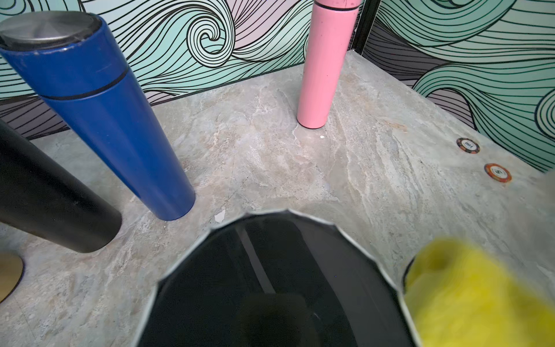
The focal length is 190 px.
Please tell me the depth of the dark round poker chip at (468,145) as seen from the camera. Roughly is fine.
around 40 cm
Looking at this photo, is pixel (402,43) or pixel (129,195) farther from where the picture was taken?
pixel (402,43)
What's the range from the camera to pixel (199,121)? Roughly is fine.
around 41 cm
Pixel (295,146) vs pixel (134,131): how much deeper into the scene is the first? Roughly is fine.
around 21 cm
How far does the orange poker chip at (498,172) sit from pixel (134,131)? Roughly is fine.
around 58 cm
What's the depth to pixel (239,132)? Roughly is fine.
around 40 cm
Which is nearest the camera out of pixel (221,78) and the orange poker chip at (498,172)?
the orange poker chip at (498,172)
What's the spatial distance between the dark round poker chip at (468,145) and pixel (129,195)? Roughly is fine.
around 65 cm
